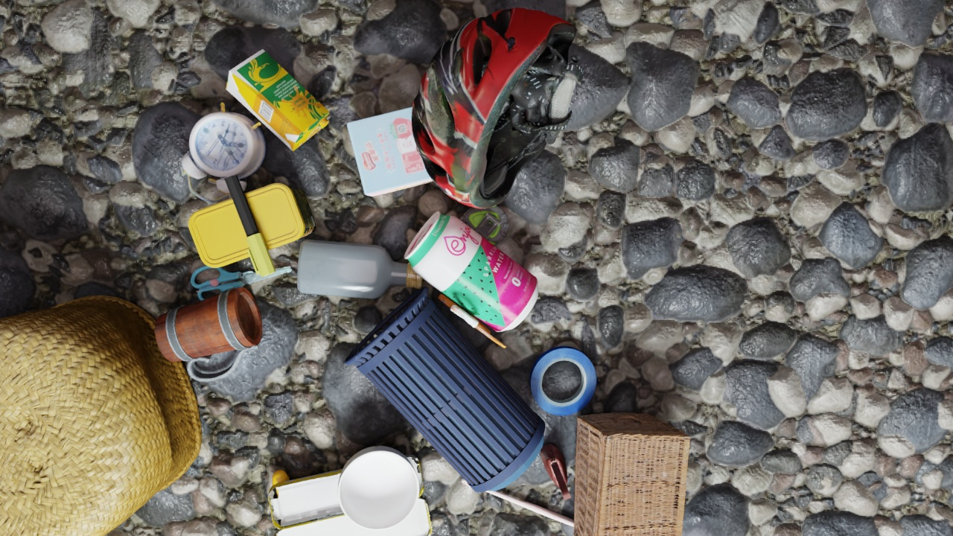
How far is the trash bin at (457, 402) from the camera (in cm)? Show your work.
Edge pixels: (381, 322), (527, 468)
Actual size ≈ 26.6 cm
Apparent size = √((527 - 381)² + (468 - 322)²) = 206 px
Focal length ≈ 680 px
Depth = focal length · actual size / apparent size = 680 · 26.6 / 206 = 87.8 cm
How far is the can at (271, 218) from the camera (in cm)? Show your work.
Edge pixels: (193, 243), (307, 203)
Actual size ≈ 15.4 cm
Apparent size = √((307 - 193)² + (243 - 203)²) = 121 px
Depth = focal length · actual size / apparent size = 680 · 15.4 / 121 = 86.5 cm
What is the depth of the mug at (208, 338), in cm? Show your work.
Edge pixels: (160, 352), (261, 317)
Actual size ≈ 14.0 cm
Apparent size = √((261 - 160)² + (352 - 317)²) = 107 px
Depth = focal length · actual size / apparent size = 680 · 14.0 / 107 = 89.0 cm
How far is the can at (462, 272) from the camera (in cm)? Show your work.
Edge pixels: (418, 231), (528, 315)
Actual size ≈ 17.8 cm
Apparent size = √((528 - 418)² + (315 - 231)²) = 138 px
Depth = focal length · actual size / apparent size = 680 · 17.8 / 138 = 87.7 cm
